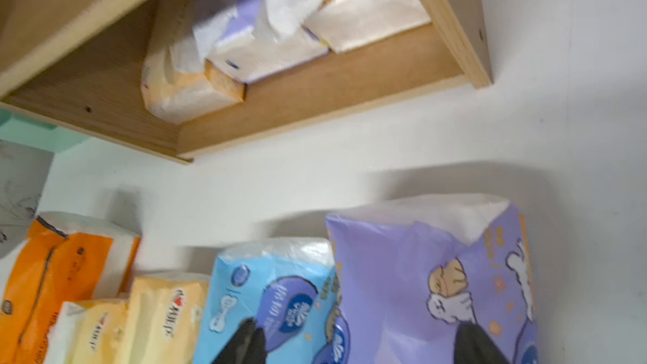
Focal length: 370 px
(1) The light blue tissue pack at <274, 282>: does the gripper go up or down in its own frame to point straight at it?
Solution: down
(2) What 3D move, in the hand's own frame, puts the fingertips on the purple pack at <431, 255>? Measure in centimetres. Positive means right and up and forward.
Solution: 3.7, -3.7, 7.0
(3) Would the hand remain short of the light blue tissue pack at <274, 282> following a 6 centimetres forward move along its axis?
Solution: yes
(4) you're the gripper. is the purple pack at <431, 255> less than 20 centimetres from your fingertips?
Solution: yes
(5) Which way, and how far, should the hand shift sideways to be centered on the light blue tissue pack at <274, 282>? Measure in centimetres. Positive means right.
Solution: -4.7
